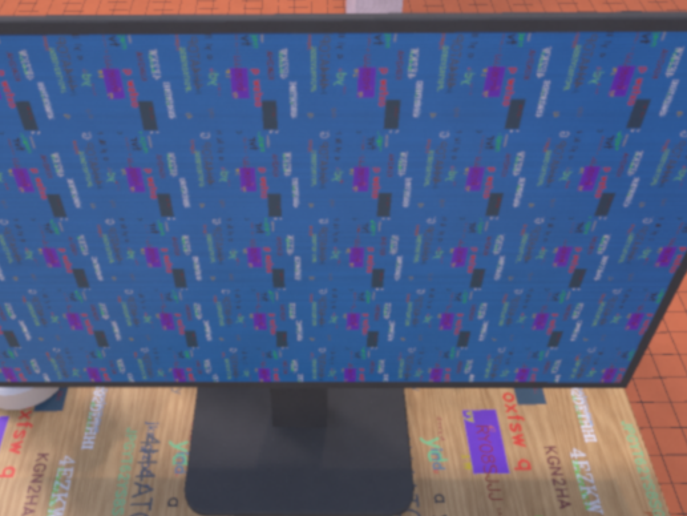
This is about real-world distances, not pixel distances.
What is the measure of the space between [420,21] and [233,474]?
0.479 meters

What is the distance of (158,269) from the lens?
57.4 cm

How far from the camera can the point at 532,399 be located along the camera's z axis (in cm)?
80.9

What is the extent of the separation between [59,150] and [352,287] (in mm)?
243

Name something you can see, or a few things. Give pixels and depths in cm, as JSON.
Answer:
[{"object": "monitor", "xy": [296, 208], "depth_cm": 53.2}]

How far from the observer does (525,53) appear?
448 mm

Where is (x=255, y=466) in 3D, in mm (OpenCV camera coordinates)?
(-86, 203, 734)

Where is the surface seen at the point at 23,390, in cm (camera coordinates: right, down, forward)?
(-32.8, 13.6, 75.8)

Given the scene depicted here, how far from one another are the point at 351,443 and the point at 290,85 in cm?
41.7

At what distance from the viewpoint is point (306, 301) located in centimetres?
60.7

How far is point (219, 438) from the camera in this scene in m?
0.754

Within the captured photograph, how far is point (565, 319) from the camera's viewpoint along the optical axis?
632 mm

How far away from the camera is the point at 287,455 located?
0.743 metres

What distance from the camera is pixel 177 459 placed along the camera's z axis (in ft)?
2.450

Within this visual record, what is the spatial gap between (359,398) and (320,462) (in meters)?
0.083
